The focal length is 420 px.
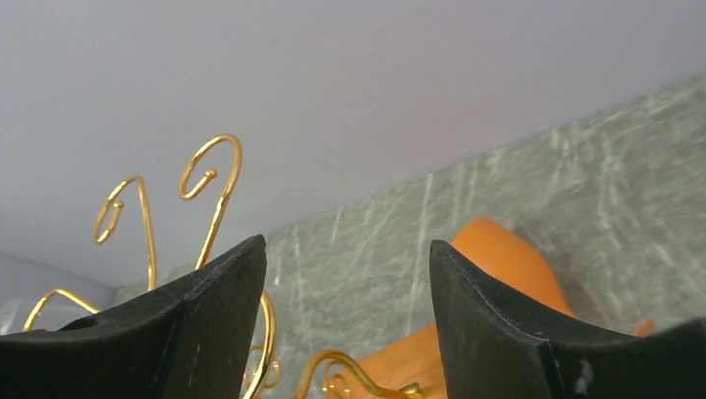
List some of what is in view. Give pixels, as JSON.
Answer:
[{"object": "orange glass", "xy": [506, 265]}]

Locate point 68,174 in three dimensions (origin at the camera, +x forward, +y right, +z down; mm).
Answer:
(591, -395, -35)

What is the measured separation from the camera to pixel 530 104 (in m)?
0.464

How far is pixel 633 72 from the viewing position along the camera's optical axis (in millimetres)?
422

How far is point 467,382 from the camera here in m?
0.091

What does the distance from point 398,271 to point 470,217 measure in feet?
0.369

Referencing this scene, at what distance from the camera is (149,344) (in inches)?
2.73

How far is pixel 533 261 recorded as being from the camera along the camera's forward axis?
0.386 metres

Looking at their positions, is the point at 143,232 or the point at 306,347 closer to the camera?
the point at 306,347

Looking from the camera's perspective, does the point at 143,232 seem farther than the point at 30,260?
No

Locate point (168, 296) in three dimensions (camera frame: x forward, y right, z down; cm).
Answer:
(9.1, -3.9, 2.1)

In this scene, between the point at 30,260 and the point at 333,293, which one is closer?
the point at 333,293

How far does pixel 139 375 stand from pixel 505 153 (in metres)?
0.508

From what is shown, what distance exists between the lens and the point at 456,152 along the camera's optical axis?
0.537 metres

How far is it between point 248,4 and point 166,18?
0.258ft

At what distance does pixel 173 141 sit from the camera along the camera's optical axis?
0.528 m

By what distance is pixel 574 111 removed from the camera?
471 millimetres

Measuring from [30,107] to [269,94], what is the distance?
27.3 cm
